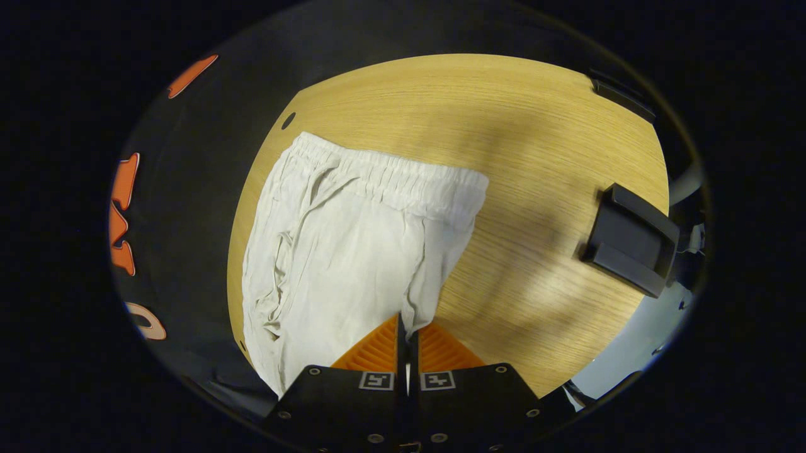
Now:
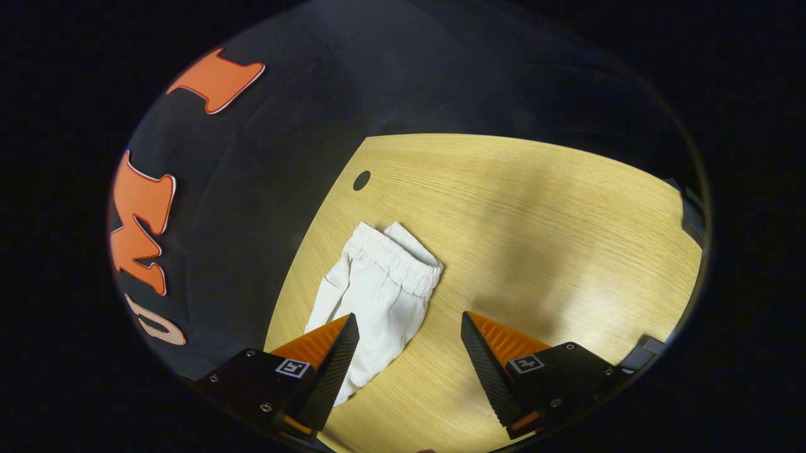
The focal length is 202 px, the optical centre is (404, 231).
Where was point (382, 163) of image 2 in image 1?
[309, 102]
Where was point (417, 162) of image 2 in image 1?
[331, 93]
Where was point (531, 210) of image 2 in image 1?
[411, 91]
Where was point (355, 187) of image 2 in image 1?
[284, 129]
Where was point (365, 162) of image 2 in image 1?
[295, 108]
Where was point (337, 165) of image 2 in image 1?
[271, 118]
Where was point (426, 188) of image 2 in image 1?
[333, 106]
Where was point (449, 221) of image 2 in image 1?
[345, 119]
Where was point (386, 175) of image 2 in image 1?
[307, 111]
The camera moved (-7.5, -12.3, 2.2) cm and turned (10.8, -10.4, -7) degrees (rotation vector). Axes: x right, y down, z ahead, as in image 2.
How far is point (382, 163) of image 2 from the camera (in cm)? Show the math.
Match in image 1: (309, 102)
Lens distortion: too large to triangulate
Depth ≈ 42.6 cm
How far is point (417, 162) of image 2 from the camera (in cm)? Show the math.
Match in image 1: (331, 93)
Lens distortion: too large to triangulate
Depth ≈ 35.3 cm
